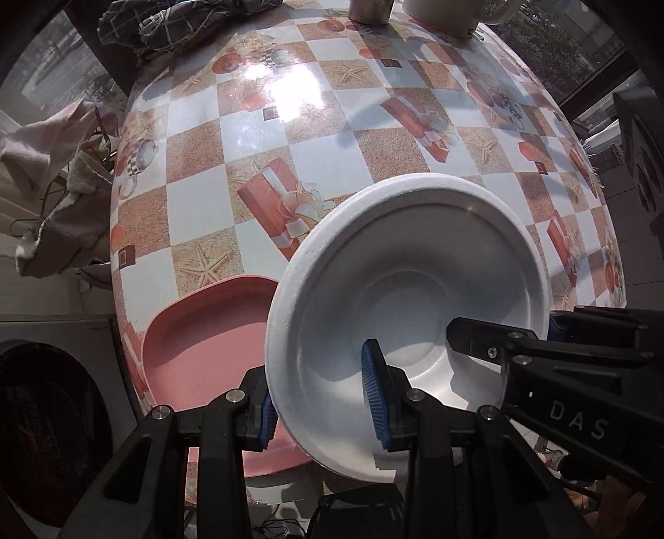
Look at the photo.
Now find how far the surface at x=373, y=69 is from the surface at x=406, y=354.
12.3 inches

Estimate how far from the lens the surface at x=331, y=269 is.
4.1 inches

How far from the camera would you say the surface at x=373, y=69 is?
8.9 inches

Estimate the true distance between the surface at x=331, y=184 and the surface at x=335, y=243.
5.4 inches

